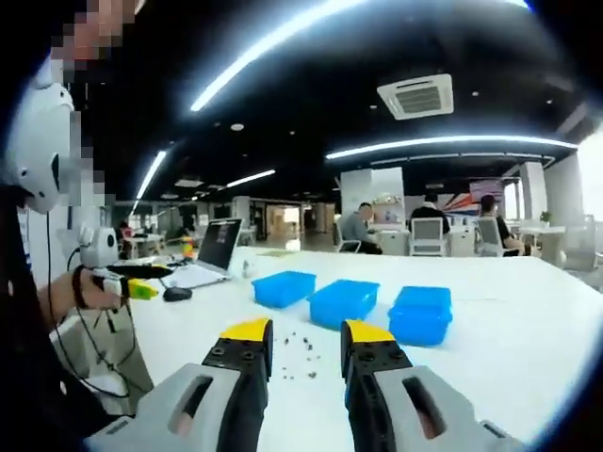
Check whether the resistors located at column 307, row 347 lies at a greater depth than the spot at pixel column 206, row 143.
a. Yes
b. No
b
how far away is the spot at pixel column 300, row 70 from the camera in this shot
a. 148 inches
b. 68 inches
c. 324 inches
b
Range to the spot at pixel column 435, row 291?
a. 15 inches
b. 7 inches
a
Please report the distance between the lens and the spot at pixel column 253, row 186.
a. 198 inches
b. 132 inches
a
